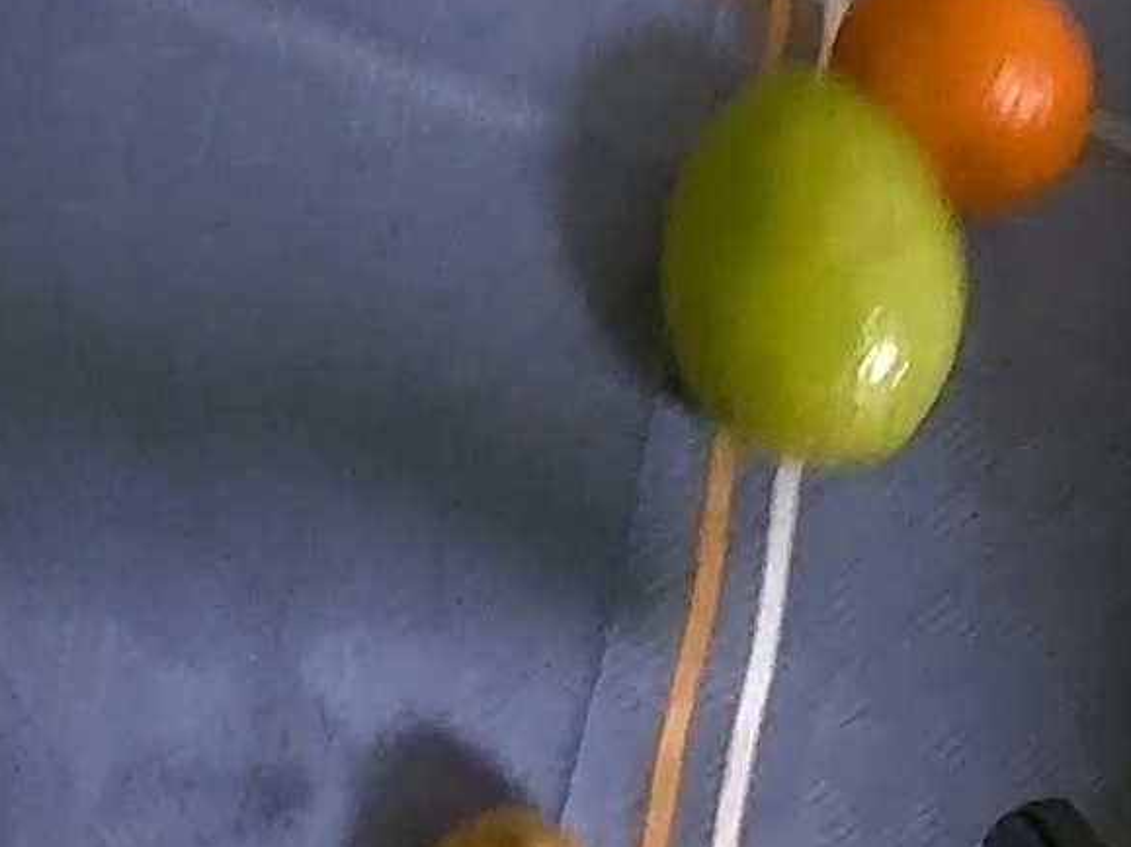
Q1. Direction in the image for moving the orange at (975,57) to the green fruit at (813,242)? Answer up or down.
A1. down

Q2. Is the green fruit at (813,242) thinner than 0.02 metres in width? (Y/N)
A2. N

